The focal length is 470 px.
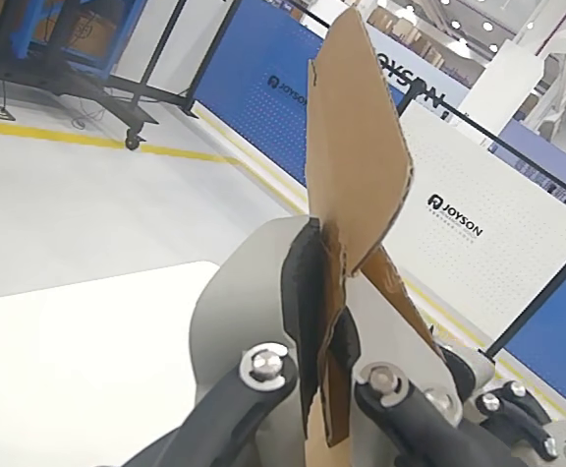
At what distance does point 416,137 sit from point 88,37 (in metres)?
2.089

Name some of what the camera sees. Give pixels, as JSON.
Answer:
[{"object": "cardboard", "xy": [358, 127]}]

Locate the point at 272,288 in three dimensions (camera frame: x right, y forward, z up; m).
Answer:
(-0.002, 0.105, -0.012)

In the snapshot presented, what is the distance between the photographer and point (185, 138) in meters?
3.285

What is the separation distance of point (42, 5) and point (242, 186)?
1430 millimetres

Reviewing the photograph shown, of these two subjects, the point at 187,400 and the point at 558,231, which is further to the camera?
the point at 558,231

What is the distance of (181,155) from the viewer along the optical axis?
296.5 cm

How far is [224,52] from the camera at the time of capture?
3650 millimetres

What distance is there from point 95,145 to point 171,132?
84.4cm

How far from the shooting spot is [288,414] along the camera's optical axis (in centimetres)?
8.7

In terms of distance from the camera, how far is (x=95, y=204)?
6.501ft

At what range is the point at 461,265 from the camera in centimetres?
291.1

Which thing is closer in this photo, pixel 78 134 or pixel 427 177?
pixel 78 134

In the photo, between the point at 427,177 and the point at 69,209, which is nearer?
the point at 69,209

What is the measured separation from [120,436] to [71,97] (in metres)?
2.737

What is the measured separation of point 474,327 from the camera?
2924 millimetres

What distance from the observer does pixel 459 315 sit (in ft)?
9.738

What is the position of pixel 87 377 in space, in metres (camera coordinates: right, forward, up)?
(-0.188, 0.459, -0.138)
